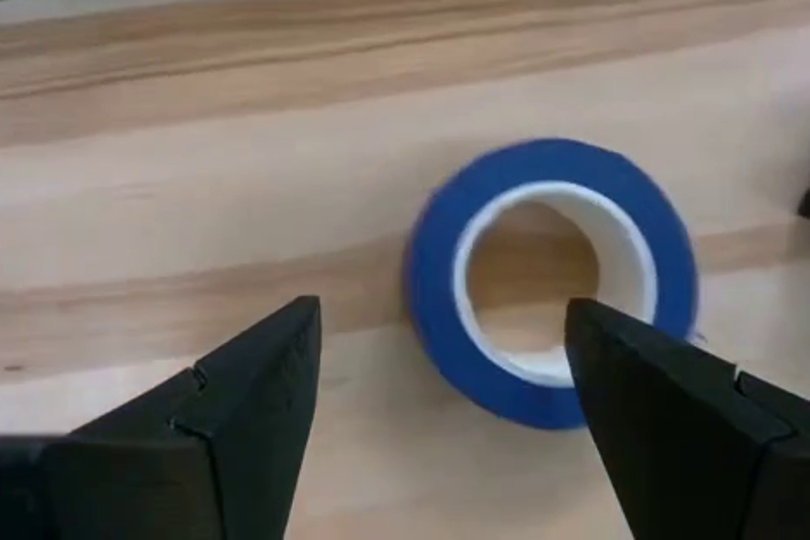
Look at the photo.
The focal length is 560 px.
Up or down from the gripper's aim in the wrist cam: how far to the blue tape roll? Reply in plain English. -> In the tool frame, the up-or-down offset from the tool line to the blue tape roll is 2.6 cm up.
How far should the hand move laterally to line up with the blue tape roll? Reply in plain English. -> Compared with the fingertips, the blue tape roll sits off to the side by 2.6 cm right.
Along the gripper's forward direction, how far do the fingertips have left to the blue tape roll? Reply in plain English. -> Looking down the gripper's axis, the fingertips are behind the blue tape roll by 2.1 cm.
